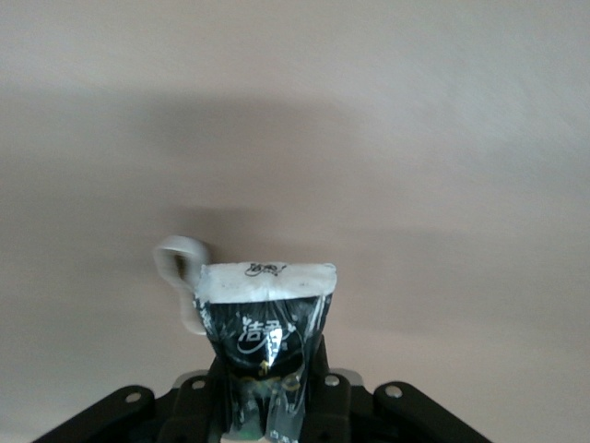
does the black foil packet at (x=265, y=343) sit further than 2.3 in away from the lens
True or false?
True.
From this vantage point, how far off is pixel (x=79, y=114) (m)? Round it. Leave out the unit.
0.22
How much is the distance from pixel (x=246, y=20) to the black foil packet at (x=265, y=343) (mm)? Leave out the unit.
175
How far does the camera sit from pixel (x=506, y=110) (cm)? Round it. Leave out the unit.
20
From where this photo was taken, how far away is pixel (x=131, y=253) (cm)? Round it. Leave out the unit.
25
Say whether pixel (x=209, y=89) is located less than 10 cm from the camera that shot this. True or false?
False.
